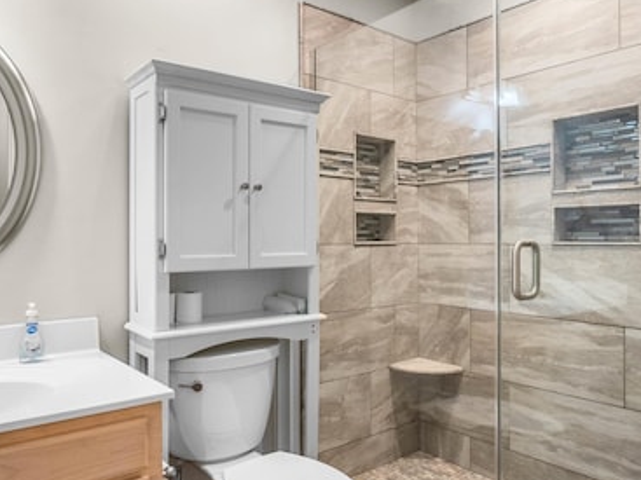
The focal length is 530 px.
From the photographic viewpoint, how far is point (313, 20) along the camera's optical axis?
240 centimetres

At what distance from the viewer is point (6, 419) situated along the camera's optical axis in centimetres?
104

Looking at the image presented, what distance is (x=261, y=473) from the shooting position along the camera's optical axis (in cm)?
163

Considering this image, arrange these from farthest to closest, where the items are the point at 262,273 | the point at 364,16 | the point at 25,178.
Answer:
the point at 364,16
the point at 262,273
the point at 25,178

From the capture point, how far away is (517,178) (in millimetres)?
2320

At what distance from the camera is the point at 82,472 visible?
116 cm

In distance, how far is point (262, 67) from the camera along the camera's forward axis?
2218 millimetres

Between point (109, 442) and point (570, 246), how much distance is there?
188cm

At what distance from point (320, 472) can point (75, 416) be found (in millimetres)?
846

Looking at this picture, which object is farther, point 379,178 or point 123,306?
point 379,178

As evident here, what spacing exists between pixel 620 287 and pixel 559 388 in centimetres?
48

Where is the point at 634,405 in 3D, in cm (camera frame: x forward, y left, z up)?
(218, -114, -62)

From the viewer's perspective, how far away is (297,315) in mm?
2086

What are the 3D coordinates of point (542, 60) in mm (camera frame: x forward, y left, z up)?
(2315, -880, 734)

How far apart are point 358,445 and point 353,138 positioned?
1.46 metres

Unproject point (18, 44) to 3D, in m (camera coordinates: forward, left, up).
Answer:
(1.54, 0.96, 0.62)

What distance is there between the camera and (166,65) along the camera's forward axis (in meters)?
1.62

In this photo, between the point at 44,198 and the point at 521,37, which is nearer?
the point at 44,198

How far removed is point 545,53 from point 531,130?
0.32 metres

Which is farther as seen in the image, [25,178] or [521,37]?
[521,37]

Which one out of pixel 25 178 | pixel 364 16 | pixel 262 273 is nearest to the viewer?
pixel 25 178

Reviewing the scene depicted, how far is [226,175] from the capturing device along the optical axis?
1.81m

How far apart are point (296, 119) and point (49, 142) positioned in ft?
2.95
